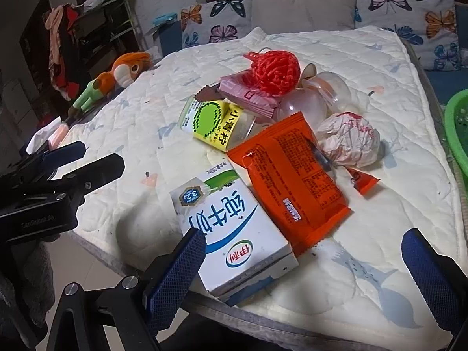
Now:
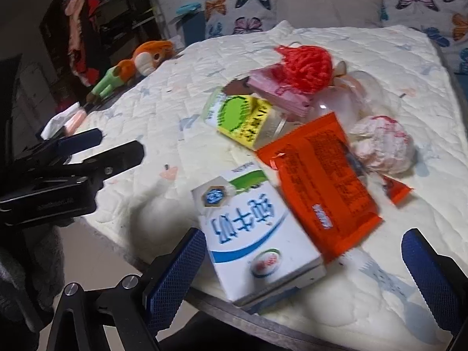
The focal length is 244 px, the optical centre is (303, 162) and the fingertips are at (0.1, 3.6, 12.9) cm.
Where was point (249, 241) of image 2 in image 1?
[224, 235]
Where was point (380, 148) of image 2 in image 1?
[345, 143]
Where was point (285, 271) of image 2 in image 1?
[257, 259]
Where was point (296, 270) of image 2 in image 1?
[268, 259]
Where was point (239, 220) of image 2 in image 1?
[213, 216]
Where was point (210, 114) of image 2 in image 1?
[186, 121]
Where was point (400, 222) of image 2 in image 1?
[370, 212]
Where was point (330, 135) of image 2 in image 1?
[297, 134]
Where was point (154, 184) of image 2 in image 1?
[136, 191]
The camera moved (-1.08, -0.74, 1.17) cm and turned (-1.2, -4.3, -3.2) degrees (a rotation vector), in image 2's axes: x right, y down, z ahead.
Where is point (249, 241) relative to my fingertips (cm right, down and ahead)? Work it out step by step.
In image 1: (224, 235)
Lens distortion: small
Corrected for the turn = (224, 235) rotated by (1.2, 4.3, 3.2) degrees = (241, 224)
Disparity in y = 224 - 241 = -17 px
Pixels from centre = 224 - 162 = 62 px
Depth = (focal length · move down - pixels from centre · move ahead) / disparity = (244 · (-0.74) - 62 · 1.17) / (-17) = (-180.56 - 72.54) / (-17) = -253.1 / (-17) = 14.9 cm
Right of the camera ≈ -3.5 cm
Down from the camera ≈ 5.1 cm
Offset = (right, down, depth) - fingertips = (-3.5, 5.1, 14.9) - (0.1, 3.6, 12.9) = (-3.6, 1.5, 2.0) cm
Is that point where the fingertips would close? no
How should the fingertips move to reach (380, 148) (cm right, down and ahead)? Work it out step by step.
In image 1: (345, 143)
Lens distortion: too large to triangulate
Depth ≈ 20.5 cm
Right of the camera ≈ 6.7 cm
Down from the camera ≈ -1.2 cm
Offset = (right, down, depth) - fingertips = (6.7, -1.2, 20.5) - (0.1, 3.6, 12.9) = (6.6, -4.8, 7.6) cm
Is that point where the fingertips would close? no
